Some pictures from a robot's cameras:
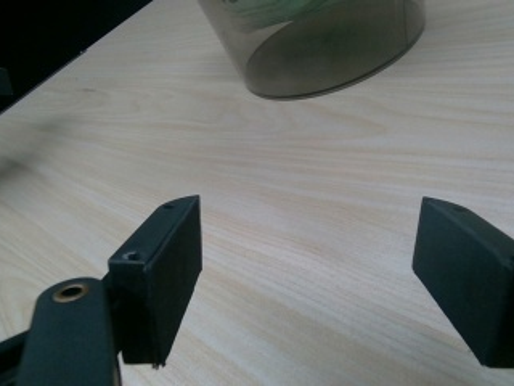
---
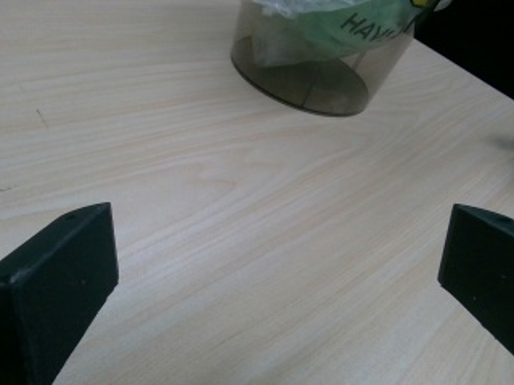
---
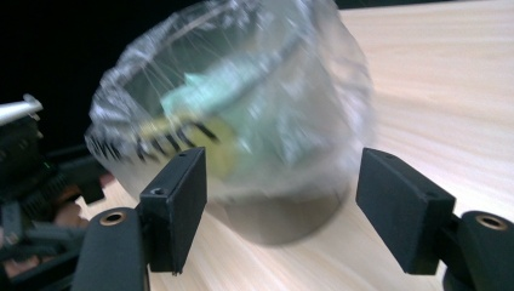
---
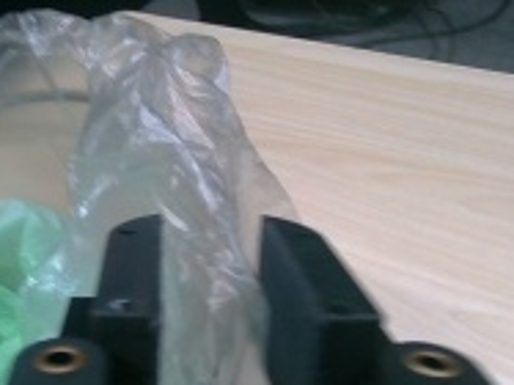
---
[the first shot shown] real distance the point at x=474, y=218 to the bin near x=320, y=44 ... 15.8 centimetres
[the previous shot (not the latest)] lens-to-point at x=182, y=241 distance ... 7.6 centimetres
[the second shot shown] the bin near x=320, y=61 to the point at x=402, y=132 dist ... 10.9 centimetres
